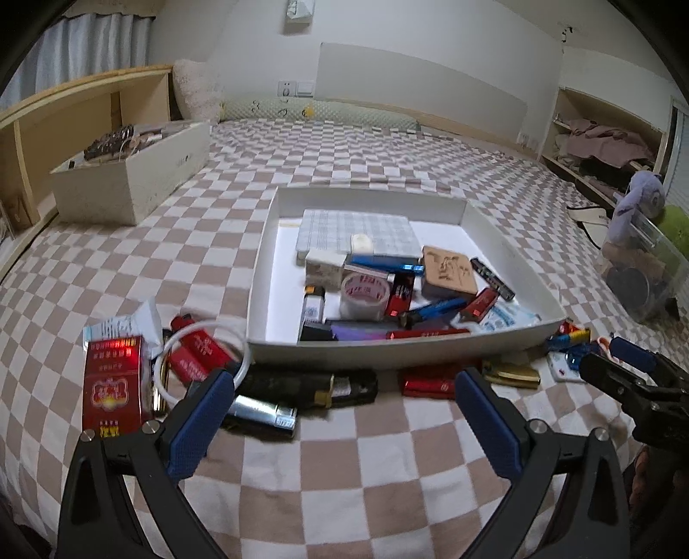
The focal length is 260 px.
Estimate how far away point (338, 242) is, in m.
0.301
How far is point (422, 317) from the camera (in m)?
0.224
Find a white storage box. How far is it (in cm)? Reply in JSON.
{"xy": [443, 222], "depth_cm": 41.6}
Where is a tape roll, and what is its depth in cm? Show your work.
Pixel: (364, 296)
Opposite edges: (340, 295), (388, 298)
Size in the image = √((388 - 340)² + (298 - 295)²) = 48 px
True size ≈ 4.2 cm
Depth = focal length × true size / size in the image = 260 × 4.2 / 48 = 22.8 cm
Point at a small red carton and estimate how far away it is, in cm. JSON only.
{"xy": [123, 379], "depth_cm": 12.8}
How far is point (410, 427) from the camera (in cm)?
17.4
